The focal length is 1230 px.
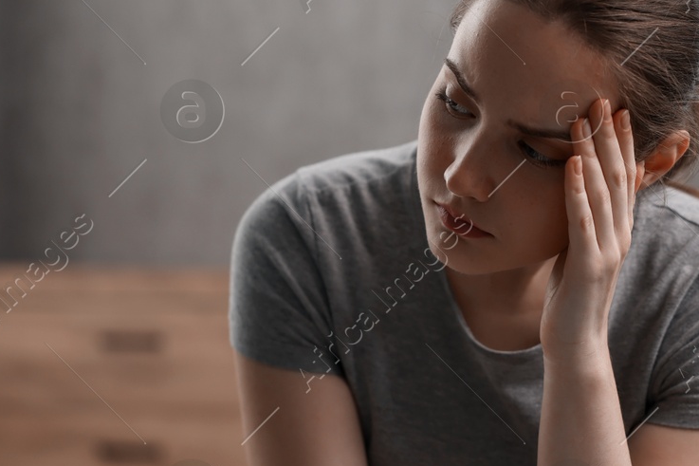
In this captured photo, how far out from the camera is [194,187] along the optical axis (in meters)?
2.95

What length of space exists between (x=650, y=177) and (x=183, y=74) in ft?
6.58

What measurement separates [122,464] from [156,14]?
1.12 m

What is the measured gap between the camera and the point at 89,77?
9.89 feet

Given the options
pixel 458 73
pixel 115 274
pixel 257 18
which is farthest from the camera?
pixel 257 18

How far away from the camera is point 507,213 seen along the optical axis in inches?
39.1

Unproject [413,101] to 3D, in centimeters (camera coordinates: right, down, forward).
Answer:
(15, -30, 285)

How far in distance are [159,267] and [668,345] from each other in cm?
205

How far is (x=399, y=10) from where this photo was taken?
9.35 ft

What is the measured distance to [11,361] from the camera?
2495mm

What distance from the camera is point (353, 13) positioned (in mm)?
2873

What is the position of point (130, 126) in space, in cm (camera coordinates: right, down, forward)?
(-52, -25, 299)

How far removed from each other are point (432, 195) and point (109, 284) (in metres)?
1.54

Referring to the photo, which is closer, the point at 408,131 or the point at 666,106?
the point at 666,106

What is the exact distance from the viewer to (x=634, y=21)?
1005 millimetres

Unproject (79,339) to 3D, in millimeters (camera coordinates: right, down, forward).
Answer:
(-539, 213, 2472)

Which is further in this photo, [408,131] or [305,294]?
[408,131]

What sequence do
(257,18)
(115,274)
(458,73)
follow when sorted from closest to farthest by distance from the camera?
1. (458,73)
2. (115,274)
3. (257,18)

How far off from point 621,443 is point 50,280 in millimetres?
1699

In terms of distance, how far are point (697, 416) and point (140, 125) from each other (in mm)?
2142

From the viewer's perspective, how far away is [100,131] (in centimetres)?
301

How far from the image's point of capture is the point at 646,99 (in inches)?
40.6
